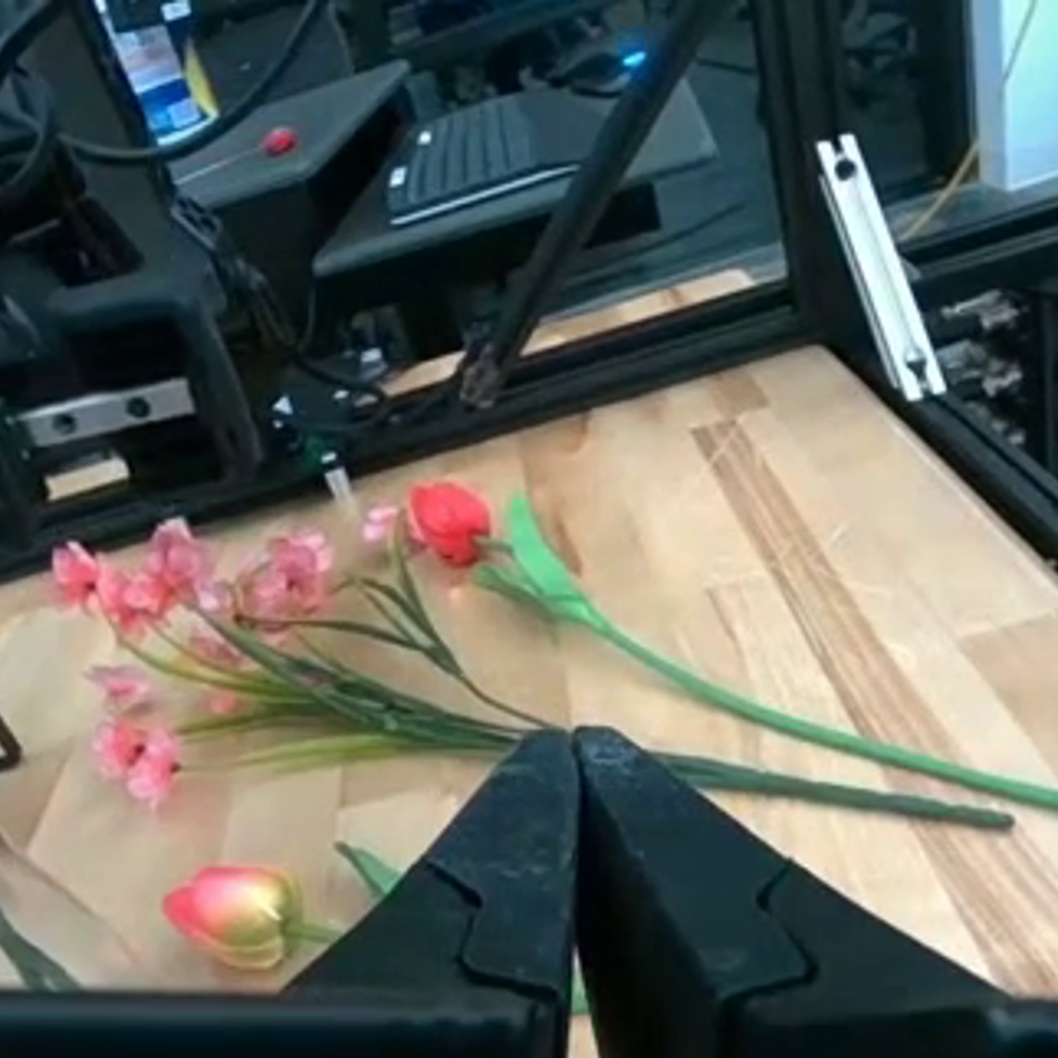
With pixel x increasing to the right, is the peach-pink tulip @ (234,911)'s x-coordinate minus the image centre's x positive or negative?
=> Negative
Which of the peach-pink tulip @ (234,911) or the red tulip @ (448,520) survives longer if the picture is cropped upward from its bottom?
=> The red tulip
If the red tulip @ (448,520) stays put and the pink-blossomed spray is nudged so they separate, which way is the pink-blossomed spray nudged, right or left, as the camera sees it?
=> Left
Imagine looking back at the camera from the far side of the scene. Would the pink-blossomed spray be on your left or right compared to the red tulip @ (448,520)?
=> Right
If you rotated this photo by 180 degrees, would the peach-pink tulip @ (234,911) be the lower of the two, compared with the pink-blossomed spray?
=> No
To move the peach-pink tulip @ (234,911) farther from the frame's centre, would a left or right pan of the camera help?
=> Right
